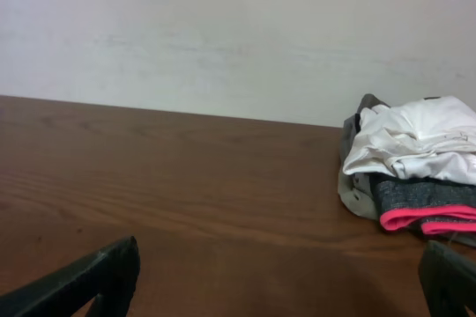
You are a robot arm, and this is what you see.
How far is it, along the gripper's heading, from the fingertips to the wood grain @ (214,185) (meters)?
0.29 meters.
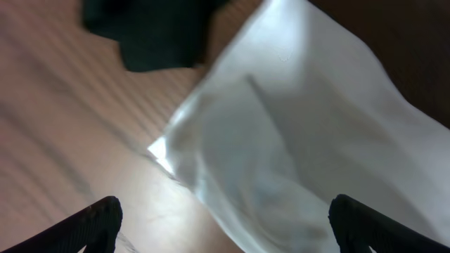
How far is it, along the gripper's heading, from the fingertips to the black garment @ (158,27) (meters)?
0.05 meters.
